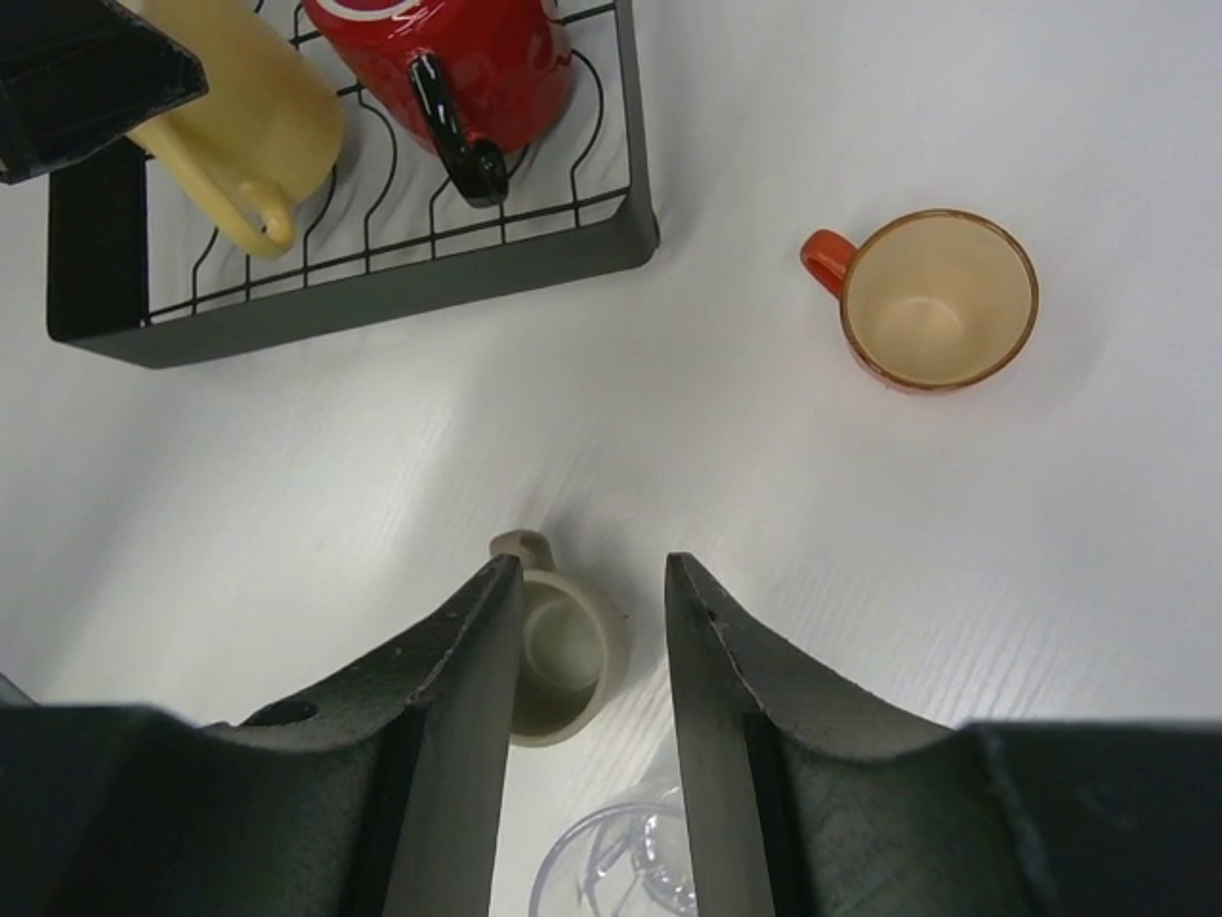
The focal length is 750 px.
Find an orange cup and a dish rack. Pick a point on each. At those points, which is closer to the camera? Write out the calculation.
Orange cup: at (940, 291), depth ≈ 29.8 cm
Dish rack: at (149, 287), depth ≈ 40.8 cm
Comparison: 29.8 < 40.8
Closer: orange cup
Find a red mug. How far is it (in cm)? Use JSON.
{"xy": [472, 75], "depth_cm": 29.2}
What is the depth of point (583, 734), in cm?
33.2
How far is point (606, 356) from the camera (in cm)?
34.7
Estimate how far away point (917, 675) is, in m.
0.297
